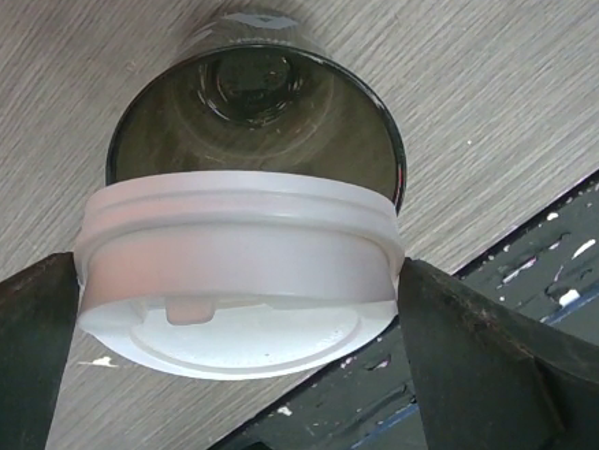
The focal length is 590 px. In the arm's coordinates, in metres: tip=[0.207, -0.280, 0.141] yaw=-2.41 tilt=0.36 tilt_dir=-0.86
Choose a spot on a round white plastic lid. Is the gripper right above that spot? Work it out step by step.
Round white plastic lid: pixel (240, 264)
Spot straight below the gripper: (236, 264)
Gap right in the image ≈ 0.001 m
Gap up in the image ≈ 0.022 m
Image right, in the arm's axes = (cos(yaw), sin(yaw)) = (cos(-2.41), sin(-2.41)) = (-0.744, -0.668)
Image up, in the arm's axes = (-sin(yaw), cos(yaw)) = (0.668, -0.744)
Move = gap right · image right + gap up · image up = 0.001 · (-0.744, -0.668) + 0.022 · (0.668, -0.744) = (0.014, -0.017) m
Goal = tip + move = (0.207, -0.280) + (0.014, -0.017) = (0.221, -0.297) m
Length of the move = √(0.014² + (-0.017)²) = 0.022 m
Lined up (within 0.02 m)? 0.022 ≥ 0.02, so no
